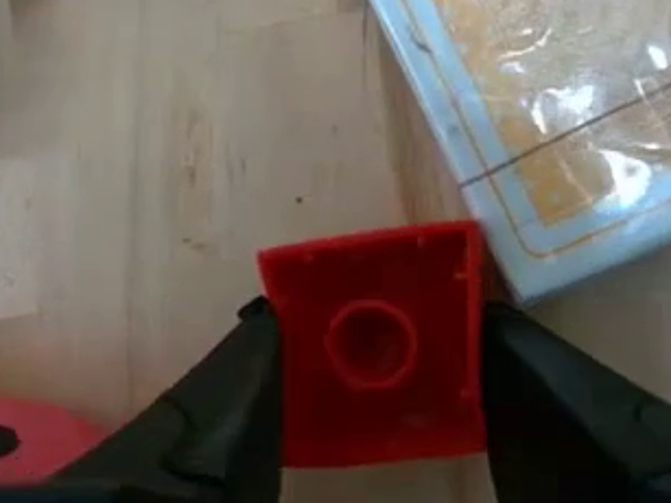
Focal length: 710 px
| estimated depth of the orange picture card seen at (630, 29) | 4 inches. |
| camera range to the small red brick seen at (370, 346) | 4 inches. |
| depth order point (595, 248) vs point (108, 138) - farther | Point (108, 138). |
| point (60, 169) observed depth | 5 inches. |
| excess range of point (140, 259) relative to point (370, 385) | 1 inch. |
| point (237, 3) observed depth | 5 inches. |
